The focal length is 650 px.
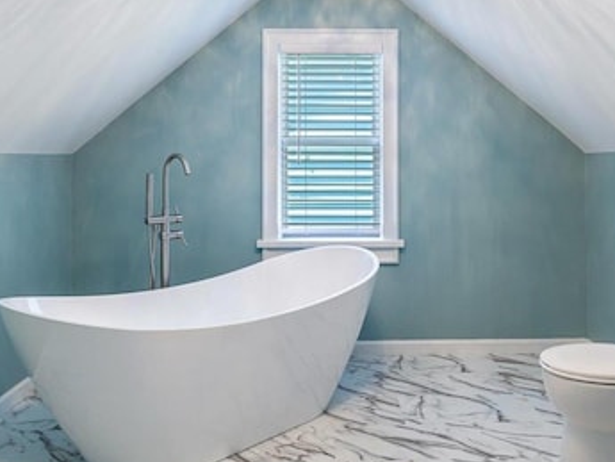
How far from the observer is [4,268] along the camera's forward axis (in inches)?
125

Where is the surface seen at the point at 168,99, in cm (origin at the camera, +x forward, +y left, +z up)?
(383, 80, 77)

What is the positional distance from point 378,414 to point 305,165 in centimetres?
155

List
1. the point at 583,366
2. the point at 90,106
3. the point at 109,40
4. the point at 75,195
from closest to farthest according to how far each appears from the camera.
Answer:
the point at 583,366 → the point at 109,40 → the point at 90,106 → the point at 75,195

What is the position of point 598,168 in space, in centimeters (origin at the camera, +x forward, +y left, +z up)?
(362, -167, 36)

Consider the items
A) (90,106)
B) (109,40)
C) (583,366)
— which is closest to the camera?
(583,366)

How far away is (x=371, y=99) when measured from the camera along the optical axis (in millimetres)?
3849

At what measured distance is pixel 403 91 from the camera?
378 centimetres

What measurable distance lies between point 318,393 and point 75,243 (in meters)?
1.84

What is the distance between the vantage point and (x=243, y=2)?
3.57m

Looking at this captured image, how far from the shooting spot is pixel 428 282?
3865mm

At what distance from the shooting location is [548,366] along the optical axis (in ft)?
7.16

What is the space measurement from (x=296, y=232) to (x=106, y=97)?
131 centimetres

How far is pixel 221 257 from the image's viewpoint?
3.90 metres

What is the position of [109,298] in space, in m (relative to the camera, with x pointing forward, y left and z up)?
(3.01, 0.87, -0.29)

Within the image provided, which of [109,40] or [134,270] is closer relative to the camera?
[109,40]

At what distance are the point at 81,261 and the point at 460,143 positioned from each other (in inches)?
91.6

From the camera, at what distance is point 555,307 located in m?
3.85

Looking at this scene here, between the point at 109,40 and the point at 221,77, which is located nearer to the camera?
the point at 109,40

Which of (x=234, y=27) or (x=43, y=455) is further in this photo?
(x=234, y=27)

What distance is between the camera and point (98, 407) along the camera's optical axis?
226cm

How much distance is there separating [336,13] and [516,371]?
2.27m

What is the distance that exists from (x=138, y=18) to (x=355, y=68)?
148cm
